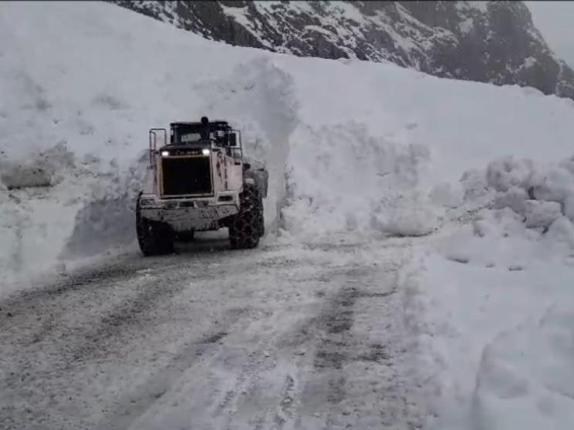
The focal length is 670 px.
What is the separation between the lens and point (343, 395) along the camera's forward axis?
15.4 ft

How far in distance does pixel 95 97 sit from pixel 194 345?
1209cm

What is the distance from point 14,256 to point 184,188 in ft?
9.13

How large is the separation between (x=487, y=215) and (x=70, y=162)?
28.2ft

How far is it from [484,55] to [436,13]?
44.7 inches

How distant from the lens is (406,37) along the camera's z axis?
8.79 meters

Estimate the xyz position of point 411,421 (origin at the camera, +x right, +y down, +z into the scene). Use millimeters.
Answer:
(790, 1309, 4242)

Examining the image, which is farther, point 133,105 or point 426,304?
point 133,105

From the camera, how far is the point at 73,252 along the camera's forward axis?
10958 mm

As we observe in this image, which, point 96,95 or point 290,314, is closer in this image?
point 290,314

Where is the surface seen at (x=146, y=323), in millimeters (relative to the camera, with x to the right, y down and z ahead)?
(-1391, 1077, 6619)

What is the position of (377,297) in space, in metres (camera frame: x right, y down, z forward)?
(0.97, 0.88, 7.15)

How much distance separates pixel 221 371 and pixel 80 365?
123 cm

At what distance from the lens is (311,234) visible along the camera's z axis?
11.8 metres

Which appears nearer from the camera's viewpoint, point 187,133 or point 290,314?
point 290,314

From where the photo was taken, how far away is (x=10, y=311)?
736 centimetres

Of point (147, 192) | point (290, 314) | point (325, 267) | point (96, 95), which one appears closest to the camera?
point (290, 314)

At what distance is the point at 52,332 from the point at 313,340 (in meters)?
2.58

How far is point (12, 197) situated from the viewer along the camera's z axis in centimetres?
1215

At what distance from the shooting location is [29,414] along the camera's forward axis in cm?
460

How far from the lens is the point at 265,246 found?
36.5 feet

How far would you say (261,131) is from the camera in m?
16.8

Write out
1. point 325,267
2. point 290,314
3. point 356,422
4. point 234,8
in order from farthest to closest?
point 234,8 → point 325,267 → point 290,314 → point 356,422
